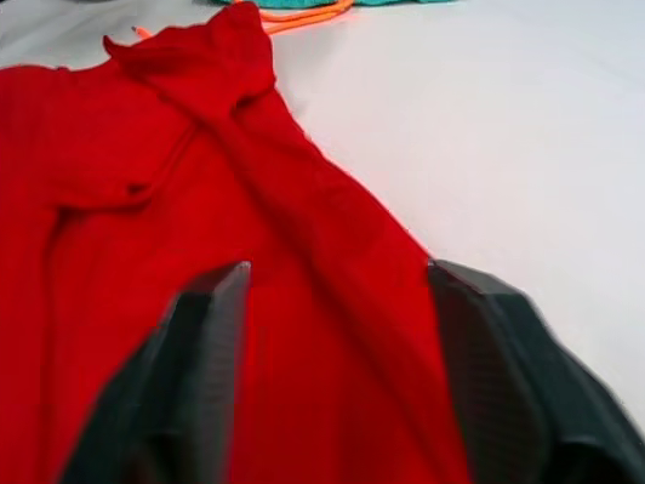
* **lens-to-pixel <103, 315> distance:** 0.17 m
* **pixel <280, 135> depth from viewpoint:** 0.24 m
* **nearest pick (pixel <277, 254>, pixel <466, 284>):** pixel <466, 284>
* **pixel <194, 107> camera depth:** 0.24 m
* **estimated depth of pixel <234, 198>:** 0.21 m
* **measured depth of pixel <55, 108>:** 0.24 m
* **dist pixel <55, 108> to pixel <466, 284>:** 0.24 m
